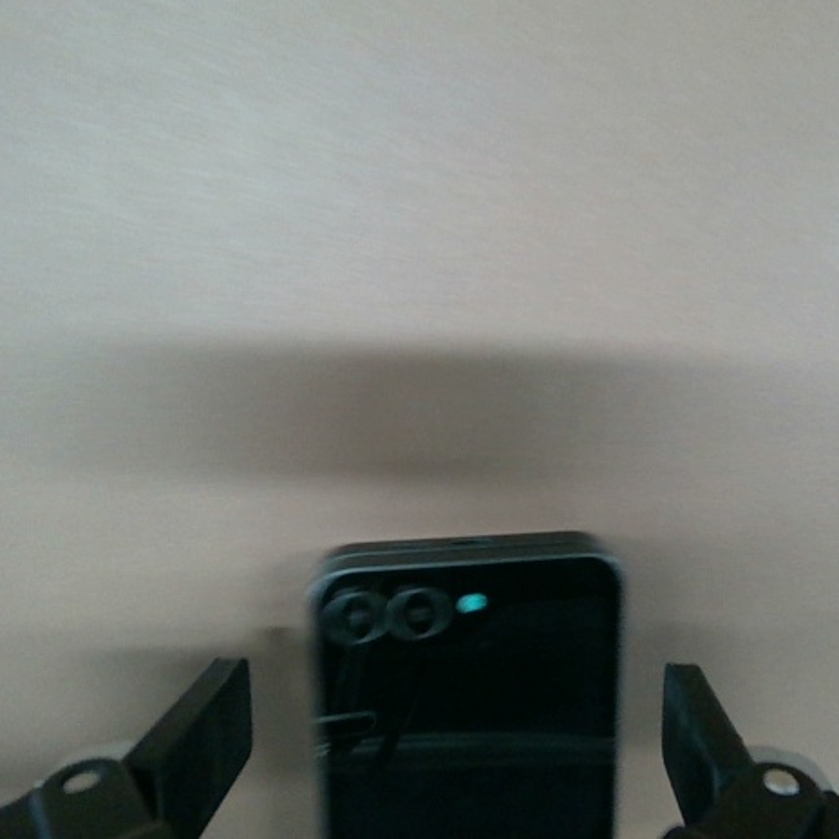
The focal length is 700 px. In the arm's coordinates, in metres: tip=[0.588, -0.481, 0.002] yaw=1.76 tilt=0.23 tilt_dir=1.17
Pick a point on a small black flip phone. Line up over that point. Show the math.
Small black flip phone: at (465, 704)
Going straight down, the gripper lands at: (458, 677)
Gap right in the image ≈ 0.000 m
Gap up in the image ≈ 0.003 m
Image right, in the arm's axes = (cos(yaw), sin(yaw)) = (cos(1.76), sin(1.76)) = (-0.188, 0.982)
Image up, in the arm's axes = (-sin(yaw), cos(yaw)) = (-0.982, -0.188)
Move = gap right * image right + gap up * image up = 0.000 * (-0.188, 0.982) + 0.003 * (-0.982, -0.188) = (-0.003, -0.001) m
New position = tip + move = (0.588, -0.481) + (-0.003, -0.001) = (0.585, -0.482) m
Length of the move = sqrt((-0.003)^2 + (-0.001)^2) = 0.003 m
Lined up before the move (within 0.02 m)? 0.003 < 0.02, so yes
